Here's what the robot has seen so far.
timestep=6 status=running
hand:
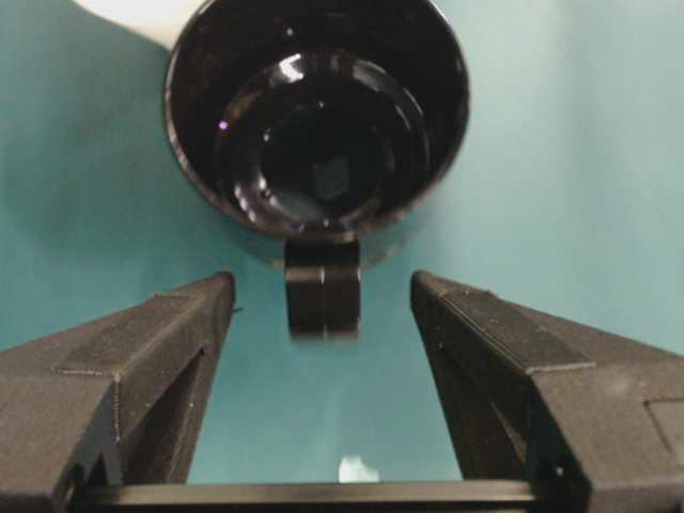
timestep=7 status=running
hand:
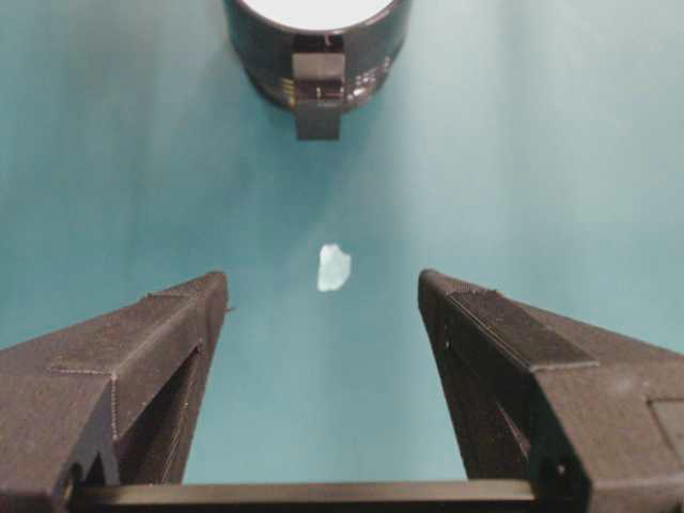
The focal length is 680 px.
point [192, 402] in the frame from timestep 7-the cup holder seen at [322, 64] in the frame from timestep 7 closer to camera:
Point [192, 402] in the frame from timestep 7
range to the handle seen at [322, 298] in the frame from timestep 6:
0.15 metres
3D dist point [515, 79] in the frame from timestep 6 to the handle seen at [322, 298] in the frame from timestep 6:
0.12 metres
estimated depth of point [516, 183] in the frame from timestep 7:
0.27 metres
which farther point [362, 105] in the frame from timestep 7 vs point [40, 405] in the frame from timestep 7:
Point [362, 105] in the frame from timestep 7
